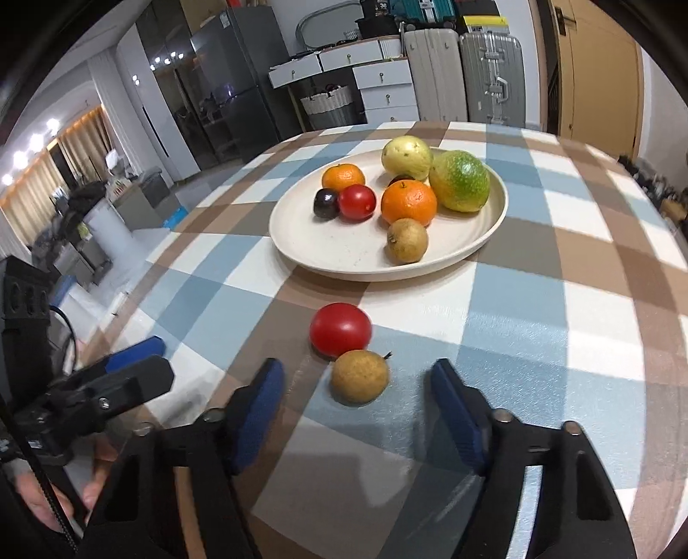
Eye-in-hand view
gripper opening for the speckled tan fruit at pixel (359,377) (inches):
1.0
distant one of the round brown fruit at pixel (407,237), the tomato at pixel (340,329):
round brown fruit
the speckled tan fruit at pixel (359,377) camera depth (inches):
4.5
